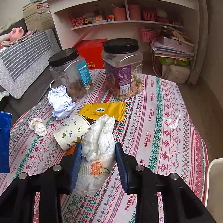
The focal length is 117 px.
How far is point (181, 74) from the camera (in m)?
0.655
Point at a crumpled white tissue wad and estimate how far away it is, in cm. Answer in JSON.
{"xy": [99, 155], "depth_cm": 11.0}
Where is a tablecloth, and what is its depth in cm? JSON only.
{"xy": [165, 126], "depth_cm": 25.5}
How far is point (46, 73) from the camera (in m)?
0.863
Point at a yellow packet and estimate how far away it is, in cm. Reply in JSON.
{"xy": [104, 110], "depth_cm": 30.5}
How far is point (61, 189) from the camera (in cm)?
6.2
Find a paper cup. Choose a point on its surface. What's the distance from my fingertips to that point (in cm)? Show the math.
Where the fingertips would meet: at (100, 149), depth ≈ 12.9 cm
Paper cup: at (71, 134), depth ≈ 24.4 cm
Forward = object depth - fingertip depth = 24.4 - 12.9 = 11.5 cm
Right of the fingertips ≈ -6.0 cm
Down from the fingertips ≈ -0.1 cm
Straight-line distance = sqrt(forward^2 + right^2 + down^2) = sqrt(11.5^2 + (-6.0)^2 + (-0.1)^2) = 13.0 cm
